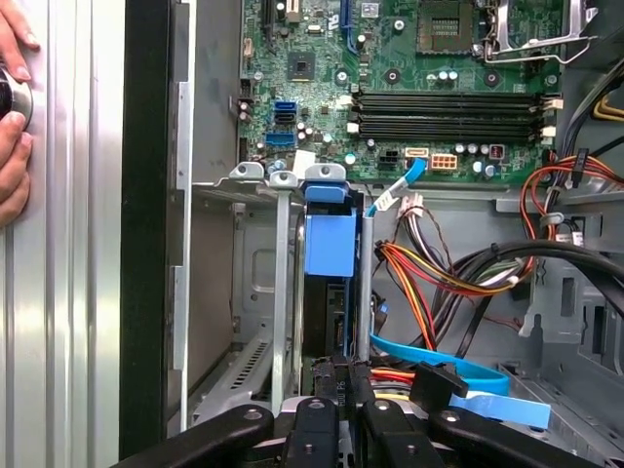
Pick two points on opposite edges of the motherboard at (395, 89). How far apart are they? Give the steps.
Real size ≈ 24.1 cm
Opposite edges: (240, 87), (557, 93)
Apparent size = √((557 - 240)² + (93 - 87)²) = 317 px
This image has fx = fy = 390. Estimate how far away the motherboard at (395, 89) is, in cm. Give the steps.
Depth = focal length × real size / apparent size = 390 × 24.1 / 317 = 29.6 cm
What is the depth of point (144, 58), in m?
0.154
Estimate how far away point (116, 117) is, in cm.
34.0
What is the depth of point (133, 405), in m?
0.160
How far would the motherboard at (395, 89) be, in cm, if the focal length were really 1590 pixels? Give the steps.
Depth = focal length × real size / apparent size = 1590 × 24.1 / 317 = 120.9 cm
